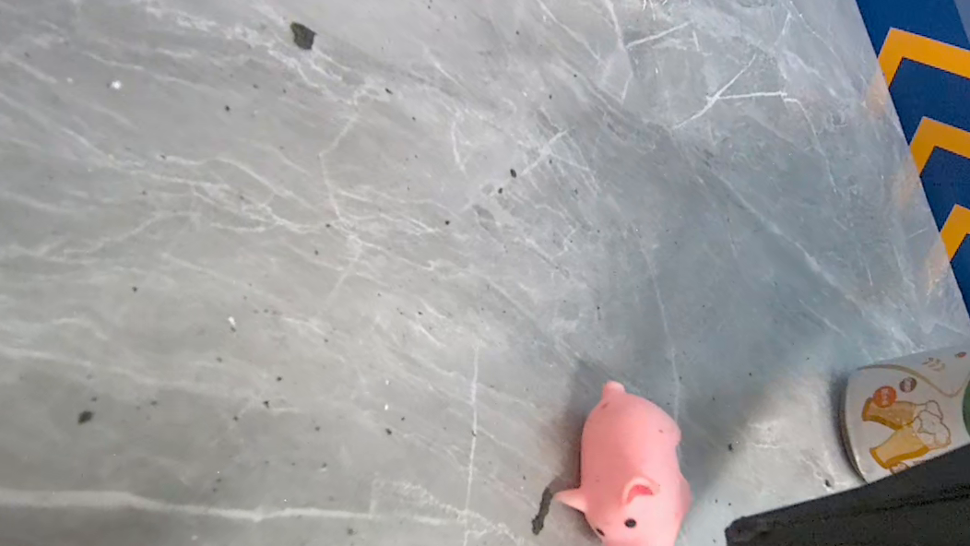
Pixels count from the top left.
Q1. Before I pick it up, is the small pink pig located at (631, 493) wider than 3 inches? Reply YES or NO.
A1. NO

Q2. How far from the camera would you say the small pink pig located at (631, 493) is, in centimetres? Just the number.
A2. 17.2

